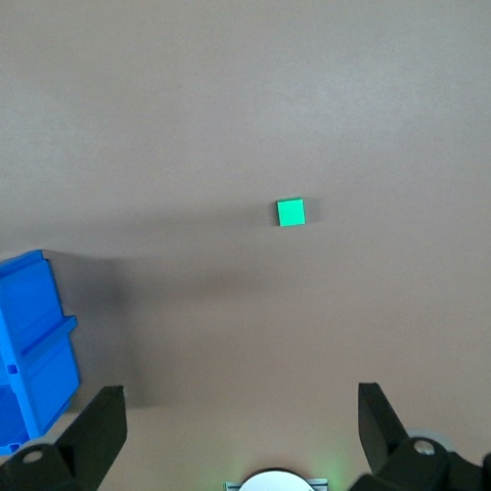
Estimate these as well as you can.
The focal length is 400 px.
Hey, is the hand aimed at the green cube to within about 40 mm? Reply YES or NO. NO.
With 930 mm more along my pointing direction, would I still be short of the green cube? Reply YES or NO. NO.
